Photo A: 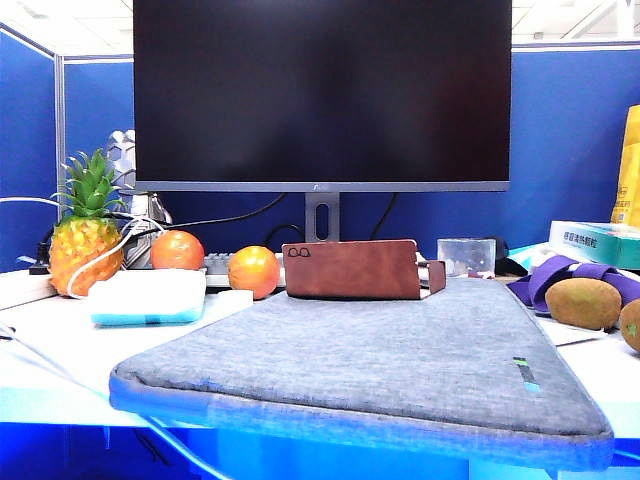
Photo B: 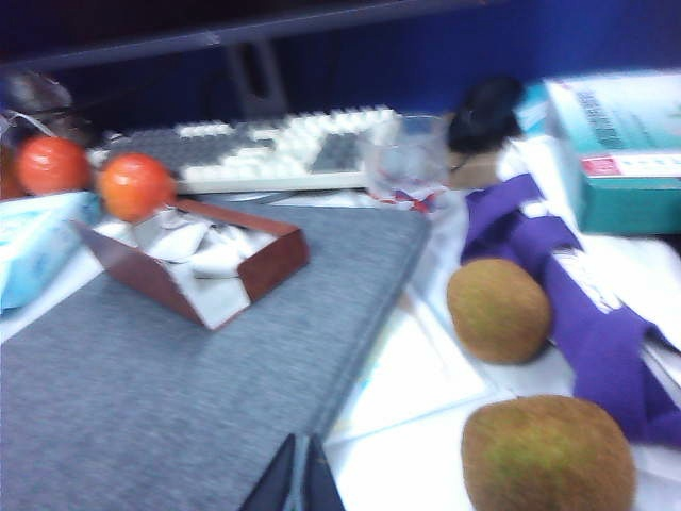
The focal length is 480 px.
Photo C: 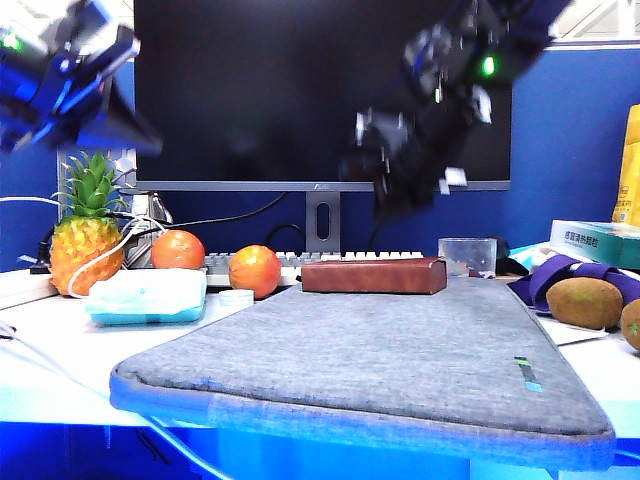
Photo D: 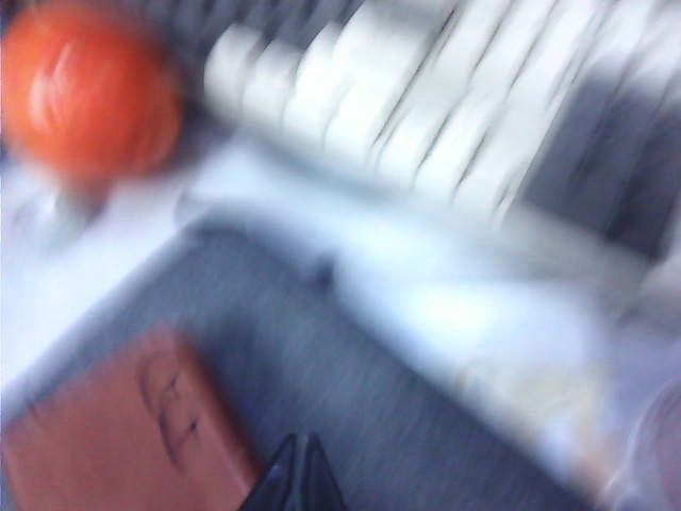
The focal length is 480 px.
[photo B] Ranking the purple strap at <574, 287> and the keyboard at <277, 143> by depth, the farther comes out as the keyboard.
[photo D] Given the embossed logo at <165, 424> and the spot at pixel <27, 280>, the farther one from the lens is the spot at pixel <27, 280>.
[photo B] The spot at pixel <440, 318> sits 33.8 cm from the camera.
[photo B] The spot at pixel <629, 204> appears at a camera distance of 27.5 cm.
